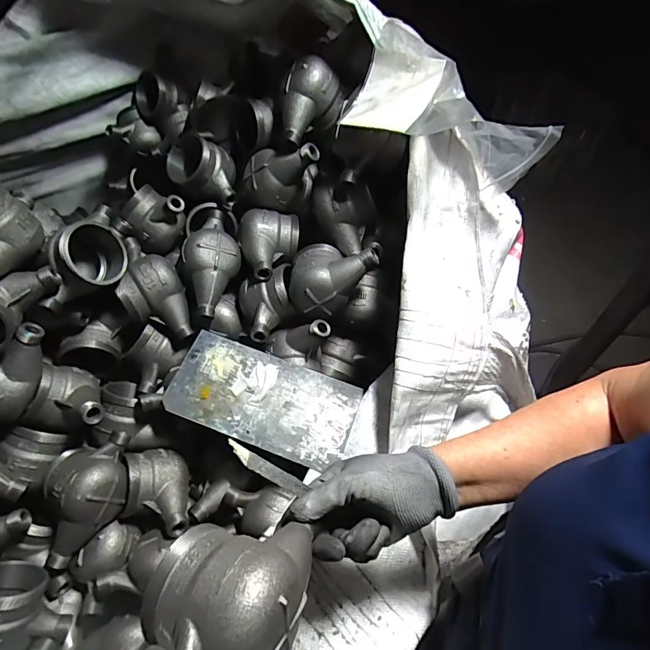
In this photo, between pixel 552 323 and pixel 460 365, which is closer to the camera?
pixel 460 365

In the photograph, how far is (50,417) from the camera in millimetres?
540

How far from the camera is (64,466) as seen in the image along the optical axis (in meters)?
0.546

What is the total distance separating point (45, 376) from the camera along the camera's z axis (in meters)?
0.549

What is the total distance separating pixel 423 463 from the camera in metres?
0.366

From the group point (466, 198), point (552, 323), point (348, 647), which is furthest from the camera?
point (552, 323)

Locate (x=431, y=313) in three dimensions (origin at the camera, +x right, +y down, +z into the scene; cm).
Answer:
(12.4, -1.4, 50.9)

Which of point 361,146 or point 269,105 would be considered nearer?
point 361,146

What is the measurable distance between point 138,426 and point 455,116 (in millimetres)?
545

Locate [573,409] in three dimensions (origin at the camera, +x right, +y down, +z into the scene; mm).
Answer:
(214, 73, 378)

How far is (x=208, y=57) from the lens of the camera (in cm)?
74.8

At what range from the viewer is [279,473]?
369 mm

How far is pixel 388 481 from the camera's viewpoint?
1.153ft

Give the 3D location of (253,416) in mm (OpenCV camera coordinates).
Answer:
(-92, 117, 563)

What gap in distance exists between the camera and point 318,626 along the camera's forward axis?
0.420 m

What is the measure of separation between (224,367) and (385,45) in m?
0.438

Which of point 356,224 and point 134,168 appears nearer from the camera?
point 356,224

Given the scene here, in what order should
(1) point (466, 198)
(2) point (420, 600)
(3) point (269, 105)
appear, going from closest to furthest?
1. (2) point (420, 600)
2. (1) point (466, 198)
3. (3) point (269, 105)

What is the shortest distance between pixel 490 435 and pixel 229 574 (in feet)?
0.795

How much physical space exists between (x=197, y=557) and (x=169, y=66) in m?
0.815

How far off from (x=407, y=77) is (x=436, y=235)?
0.182 metres

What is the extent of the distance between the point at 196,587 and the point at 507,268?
57.7cm

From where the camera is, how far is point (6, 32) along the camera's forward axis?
66.7 centimetres
